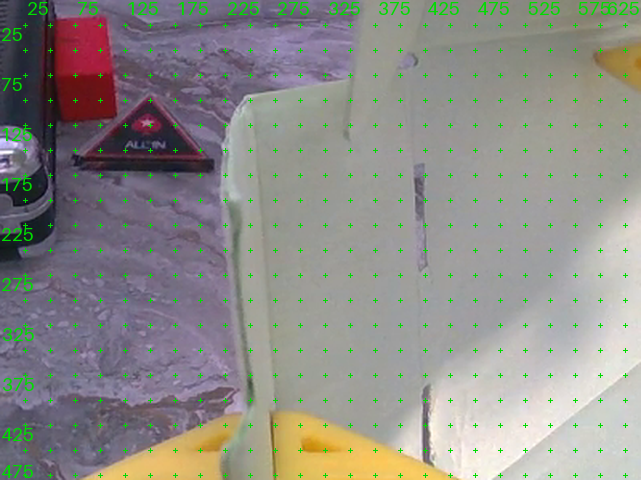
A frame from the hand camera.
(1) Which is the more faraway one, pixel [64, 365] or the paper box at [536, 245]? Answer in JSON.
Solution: {"value": "pixel [64, 365]"}
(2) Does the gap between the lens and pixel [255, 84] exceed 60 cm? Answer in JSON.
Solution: {"value": false}
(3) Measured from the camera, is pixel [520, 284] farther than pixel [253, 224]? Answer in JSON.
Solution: {"value": true}
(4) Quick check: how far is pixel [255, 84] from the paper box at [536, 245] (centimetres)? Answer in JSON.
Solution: {"value_cm": 25.6}
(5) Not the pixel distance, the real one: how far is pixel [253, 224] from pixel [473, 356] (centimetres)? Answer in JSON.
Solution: {"value_cm": 7.6}
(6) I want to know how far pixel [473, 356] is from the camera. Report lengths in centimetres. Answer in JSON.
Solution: {"value_cm": 14.3}
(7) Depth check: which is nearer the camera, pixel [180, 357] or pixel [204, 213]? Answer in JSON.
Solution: {"value": "pixel [180, 357]"}
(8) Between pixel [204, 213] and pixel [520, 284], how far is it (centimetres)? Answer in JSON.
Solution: {"value_cm": 17.7}
